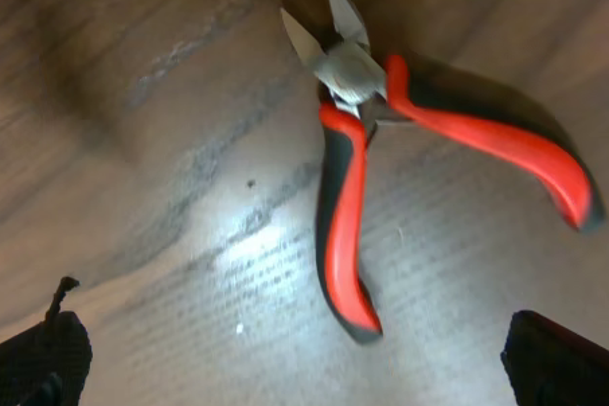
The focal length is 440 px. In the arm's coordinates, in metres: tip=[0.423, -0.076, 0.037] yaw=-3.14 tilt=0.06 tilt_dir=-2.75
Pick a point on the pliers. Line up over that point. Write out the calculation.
Pliers: at (480, 127)
Where the gripper would land: (285, 239)
Offset right in the picture ≈ 0.050 m
Offset up in the picture ≈ 0.039 m
Picture right, in the arm's axes = (cos(yaw), sin(yaw)) = (cos(-3.14), sin(-3.14)) = (-1.000, -0.002)
Picture up, in the arm's axes = (-sin(yaw), cos(yaw)) = (0.002, -1.000)
Move = offset right × picture right + offset up × picture up = 0.050 × (-1.000, -0.002) + 0.039 × (0.002, -1.000) = (-0.050, -0.039) m
New position = tip + move = (0.423, -0.076) + (-0.050, -0.039) = (0.373, -0.115) m
Length of the move = √((-0.050)² + (-0.039)²) = 0.063 m
Lined up to begin with (within 0.02 m)? 0.063 ≥ 0.02, so no
